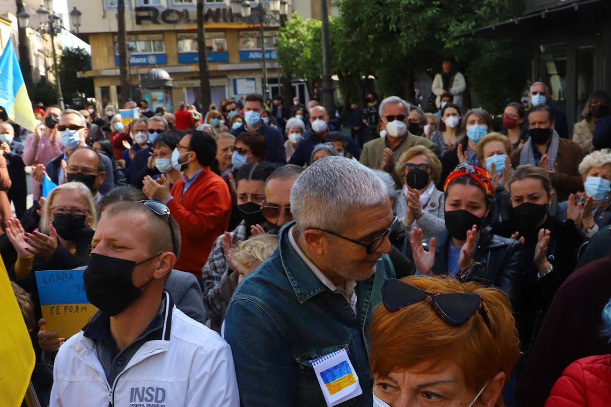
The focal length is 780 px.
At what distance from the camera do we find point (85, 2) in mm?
59796

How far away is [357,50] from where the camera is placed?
75.9ft

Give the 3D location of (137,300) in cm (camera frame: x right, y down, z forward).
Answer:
(-56, 33, 265)

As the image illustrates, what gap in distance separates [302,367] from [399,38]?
65.5 feet

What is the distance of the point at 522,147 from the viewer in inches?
285

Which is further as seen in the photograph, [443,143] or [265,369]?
[443,143]

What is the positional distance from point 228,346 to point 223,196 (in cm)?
338

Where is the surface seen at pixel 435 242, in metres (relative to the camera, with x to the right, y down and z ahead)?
(0.79, 0.23, 4.65)

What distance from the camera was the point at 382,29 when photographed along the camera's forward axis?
22308 mm

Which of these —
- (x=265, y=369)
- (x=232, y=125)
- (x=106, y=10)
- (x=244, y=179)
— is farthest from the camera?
(x=106, y=10)

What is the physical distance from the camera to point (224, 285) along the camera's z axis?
13.4 ft

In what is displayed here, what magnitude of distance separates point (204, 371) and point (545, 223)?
115 inches

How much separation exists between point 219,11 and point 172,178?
54379mm

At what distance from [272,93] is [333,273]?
56.0 meters

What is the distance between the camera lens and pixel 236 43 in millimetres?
60803

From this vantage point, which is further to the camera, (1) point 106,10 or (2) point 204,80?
(1) point 106,10

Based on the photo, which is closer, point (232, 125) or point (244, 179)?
point (244, 179)

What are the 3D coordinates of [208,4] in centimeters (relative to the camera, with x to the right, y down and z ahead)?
(-701, -1464, 6005)

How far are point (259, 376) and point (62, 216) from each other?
8.26ft

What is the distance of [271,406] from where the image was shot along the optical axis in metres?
2.53

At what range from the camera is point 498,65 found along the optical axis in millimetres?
20638

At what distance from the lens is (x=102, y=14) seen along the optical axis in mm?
59672

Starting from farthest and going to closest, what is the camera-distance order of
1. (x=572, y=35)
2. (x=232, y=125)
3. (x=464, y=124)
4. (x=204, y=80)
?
(x=204, y=80) → (x=232, y=125) → (x=572, y=35) → (x=464, y=124)
